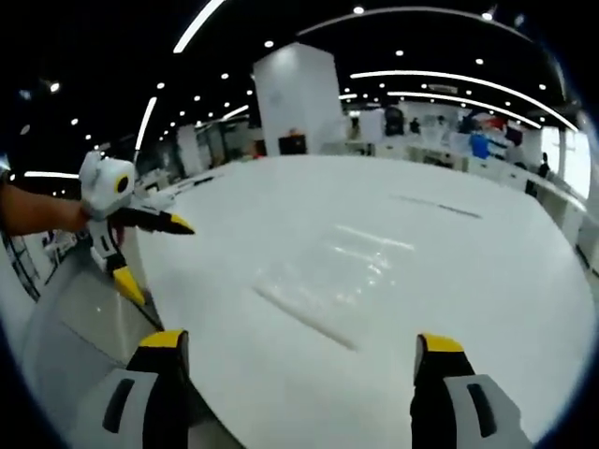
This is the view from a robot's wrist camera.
How far does the camera sit from the spot at pixel (316, 223)? -> About 0.41m.
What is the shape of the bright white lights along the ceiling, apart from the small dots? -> Long, thin strips
Need depth of the spot seen at (328, 271) from the camera. -> About 0.28m.
Would the spot at pixel (232, 267) be farther from the viewpoint than the spot at pixel (190, 137)? (Y/N) -> N.
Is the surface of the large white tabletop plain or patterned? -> Plain
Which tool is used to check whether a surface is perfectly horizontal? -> A spirit level
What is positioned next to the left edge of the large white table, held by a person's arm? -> A white and black gripper with yellow tips
